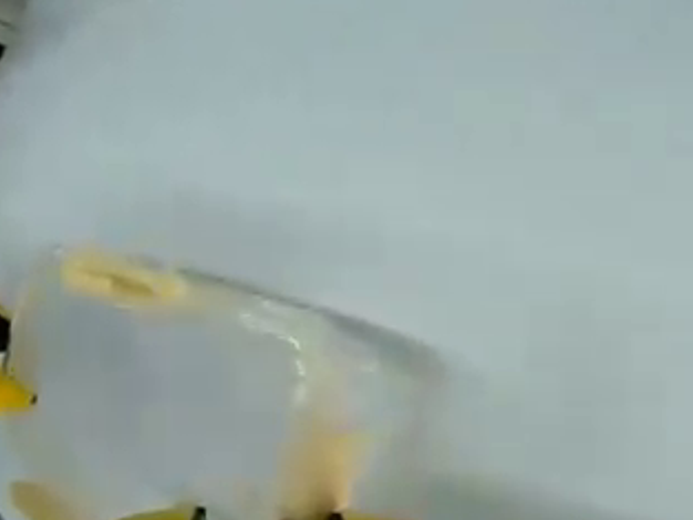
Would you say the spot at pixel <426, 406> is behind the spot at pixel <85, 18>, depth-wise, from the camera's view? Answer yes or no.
No
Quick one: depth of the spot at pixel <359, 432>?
About 0.177m.
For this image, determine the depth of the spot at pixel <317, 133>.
I'd estimate 0.218m.
